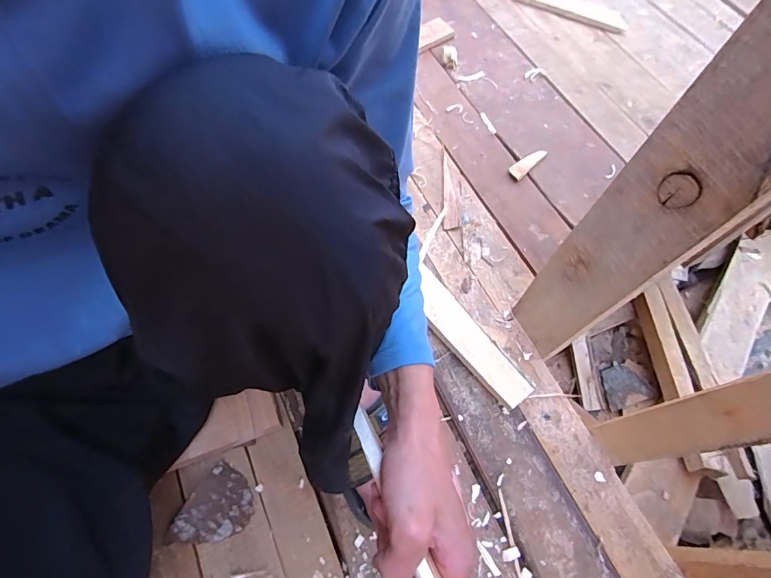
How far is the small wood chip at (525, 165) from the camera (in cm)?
79.6
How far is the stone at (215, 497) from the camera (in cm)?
51.2
